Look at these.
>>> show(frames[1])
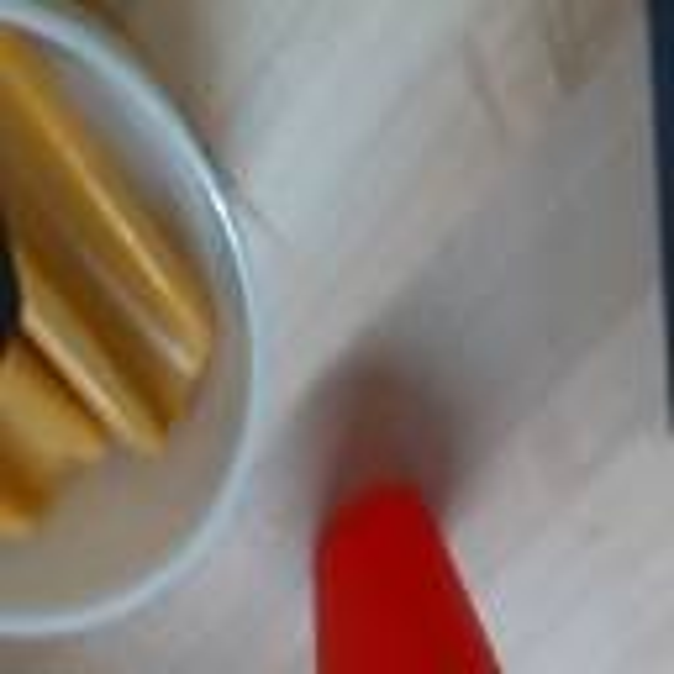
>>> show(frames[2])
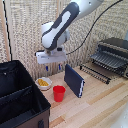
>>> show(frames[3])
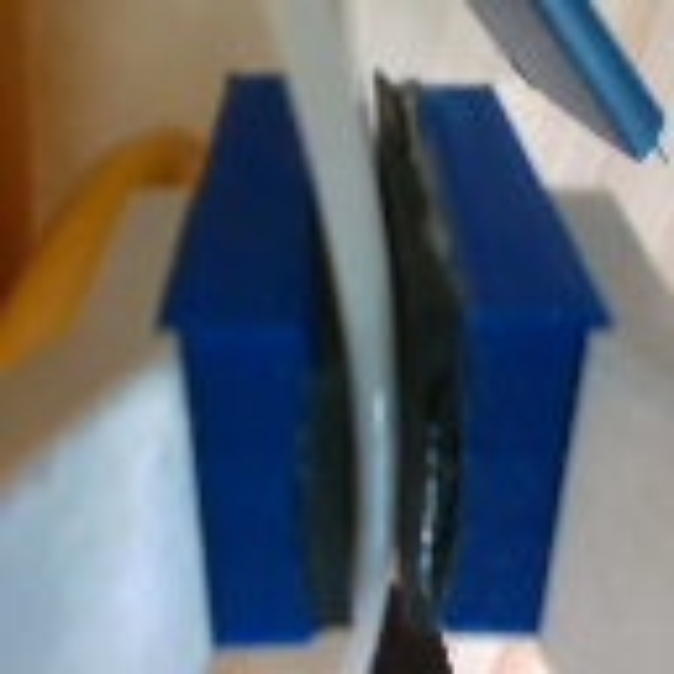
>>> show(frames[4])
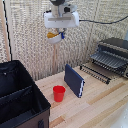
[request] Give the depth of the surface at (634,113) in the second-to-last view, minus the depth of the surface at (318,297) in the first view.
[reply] 7.2 centimeters
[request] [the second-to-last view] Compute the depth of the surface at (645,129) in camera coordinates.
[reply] around 28.7 centimeters
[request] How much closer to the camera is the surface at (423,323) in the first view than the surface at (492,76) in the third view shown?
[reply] 19.8 centimeters
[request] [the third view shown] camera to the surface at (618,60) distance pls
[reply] around 28.2 centimeters
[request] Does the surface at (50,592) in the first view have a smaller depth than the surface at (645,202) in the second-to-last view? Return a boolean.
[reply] true
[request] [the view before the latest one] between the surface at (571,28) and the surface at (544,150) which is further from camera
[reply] the surface at (544,150)
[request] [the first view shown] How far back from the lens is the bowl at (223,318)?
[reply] around 18.2 centimeters
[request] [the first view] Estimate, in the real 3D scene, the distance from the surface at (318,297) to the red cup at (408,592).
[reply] around 7.6 centimeters
